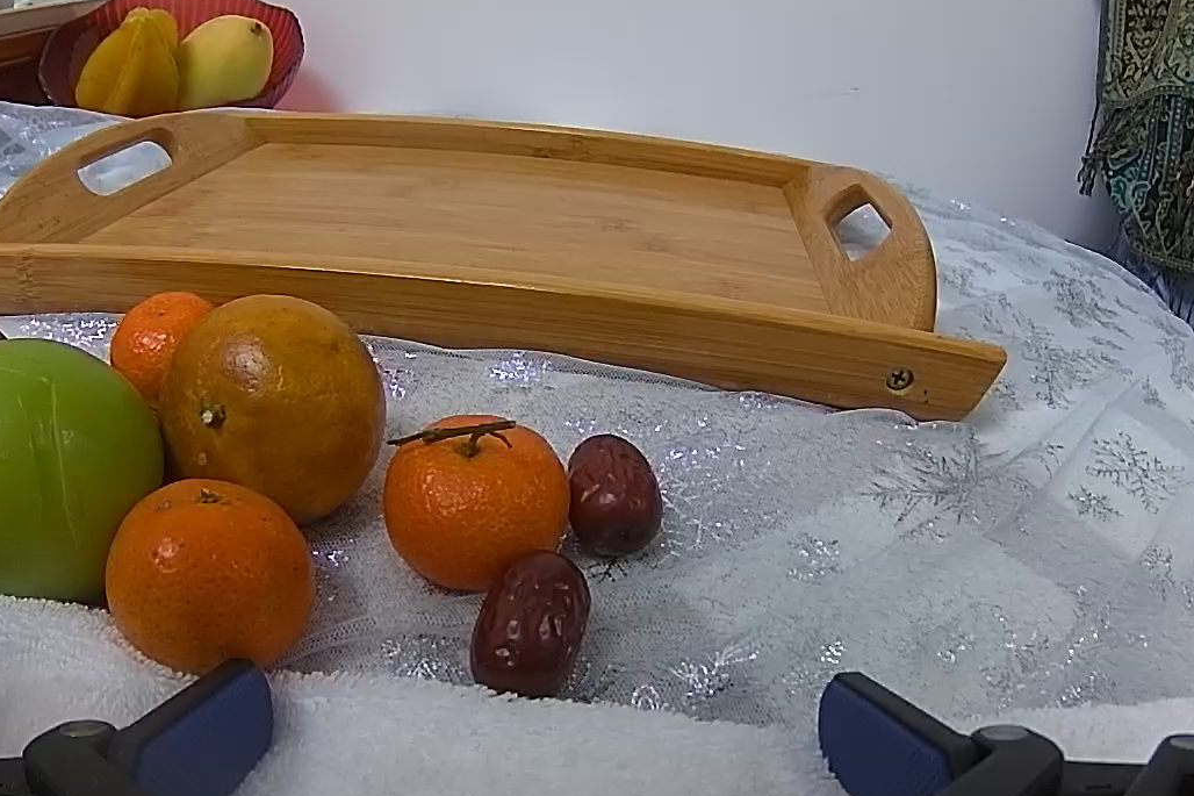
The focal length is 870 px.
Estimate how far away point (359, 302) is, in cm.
25.1
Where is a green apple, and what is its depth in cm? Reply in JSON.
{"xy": [40, 447], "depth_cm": 14.9}
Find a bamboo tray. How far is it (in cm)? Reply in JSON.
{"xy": [678, 258], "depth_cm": 32.7}
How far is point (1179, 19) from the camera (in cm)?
48.8
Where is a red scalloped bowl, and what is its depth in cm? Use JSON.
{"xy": [72, 43], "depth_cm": 57.8}
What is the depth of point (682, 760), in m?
0.140
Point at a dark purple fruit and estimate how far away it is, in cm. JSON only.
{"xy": [524, 646], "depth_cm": 15.7}
